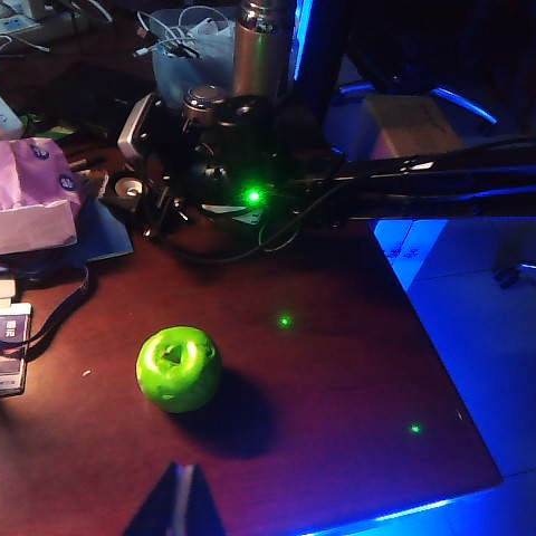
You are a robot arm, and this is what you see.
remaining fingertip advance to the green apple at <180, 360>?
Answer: around 12.0 inches
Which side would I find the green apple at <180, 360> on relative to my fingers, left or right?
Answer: left
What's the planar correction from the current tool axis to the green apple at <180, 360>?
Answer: 1.7 inches left, 8.8 inches down
